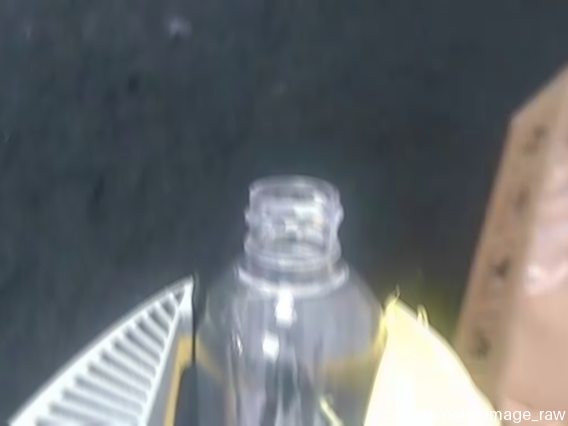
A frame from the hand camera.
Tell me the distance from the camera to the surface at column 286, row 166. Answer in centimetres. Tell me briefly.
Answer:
Looks like 25.3 cm.
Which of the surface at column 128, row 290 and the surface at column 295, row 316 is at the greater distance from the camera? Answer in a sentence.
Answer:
That's the surface at column 128, row 290.
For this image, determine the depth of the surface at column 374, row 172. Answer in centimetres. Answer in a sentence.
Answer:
I'd say 25.6 cm.
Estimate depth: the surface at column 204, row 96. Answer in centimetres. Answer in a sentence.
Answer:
The surface at column 204, row 96 sits about 26.1 cm away.
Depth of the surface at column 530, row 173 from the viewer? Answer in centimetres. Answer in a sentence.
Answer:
It's about 22.9 cm away.
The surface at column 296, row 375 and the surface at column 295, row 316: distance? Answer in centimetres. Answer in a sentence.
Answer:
I get 1.2 cm.
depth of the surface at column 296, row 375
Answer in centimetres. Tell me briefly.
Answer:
Roughly 10.6 cm.
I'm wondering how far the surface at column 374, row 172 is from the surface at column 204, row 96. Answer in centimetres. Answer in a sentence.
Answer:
It comes to 9.4 cm.
